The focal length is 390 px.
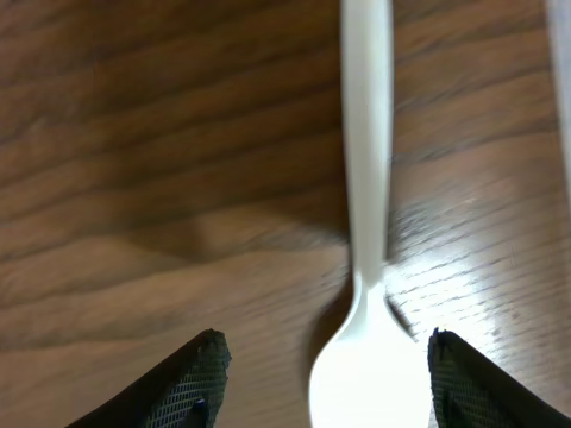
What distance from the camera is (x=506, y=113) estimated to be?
97 mm

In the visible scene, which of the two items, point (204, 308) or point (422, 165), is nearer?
point (422, 165)

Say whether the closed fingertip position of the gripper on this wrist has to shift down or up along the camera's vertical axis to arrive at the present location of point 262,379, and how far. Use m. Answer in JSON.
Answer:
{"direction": "down", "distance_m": 0.022}

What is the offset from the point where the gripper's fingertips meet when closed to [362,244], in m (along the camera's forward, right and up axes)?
(0.018, 0.014, 0.025)

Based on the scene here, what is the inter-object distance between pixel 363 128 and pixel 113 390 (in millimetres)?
121

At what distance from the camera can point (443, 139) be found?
0.101 m

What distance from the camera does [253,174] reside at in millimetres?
109

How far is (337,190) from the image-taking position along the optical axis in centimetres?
10.8

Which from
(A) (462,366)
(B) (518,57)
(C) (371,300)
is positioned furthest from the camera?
(C) (371,300)

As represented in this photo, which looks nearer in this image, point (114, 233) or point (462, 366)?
point (462, 366)

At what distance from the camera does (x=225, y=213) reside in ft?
0.372

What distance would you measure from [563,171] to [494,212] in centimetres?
2.1

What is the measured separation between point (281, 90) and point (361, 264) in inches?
2.14

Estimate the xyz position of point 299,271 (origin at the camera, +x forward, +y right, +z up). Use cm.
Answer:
(11.7, 0.4, -1.7)

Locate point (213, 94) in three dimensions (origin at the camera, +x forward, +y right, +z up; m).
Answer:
(0.103, -0.018, 0.031)

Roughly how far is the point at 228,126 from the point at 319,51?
30 mm

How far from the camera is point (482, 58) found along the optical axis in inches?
3.67

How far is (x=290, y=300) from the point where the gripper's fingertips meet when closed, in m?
0.028

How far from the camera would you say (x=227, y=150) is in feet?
0.352

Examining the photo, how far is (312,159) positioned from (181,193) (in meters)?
0.038

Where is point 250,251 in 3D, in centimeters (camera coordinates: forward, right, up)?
(11.7, -1.0, -1.1)

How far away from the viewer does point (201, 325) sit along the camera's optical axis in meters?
0.127

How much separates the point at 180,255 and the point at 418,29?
9.0 cm

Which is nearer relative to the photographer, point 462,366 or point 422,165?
point 462,366

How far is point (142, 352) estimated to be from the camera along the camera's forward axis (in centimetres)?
13.2

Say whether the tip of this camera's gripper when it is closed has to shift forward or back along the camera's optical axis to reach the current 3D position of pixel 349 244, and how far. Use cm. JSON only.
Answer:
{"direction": "forward", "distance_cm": 1.8}

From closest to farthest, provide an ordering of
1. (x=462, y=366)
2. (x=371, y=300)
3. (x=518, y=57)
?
1. (x=462, y=366)
2. (x=518, y=57)
3. (x=371, y=300)
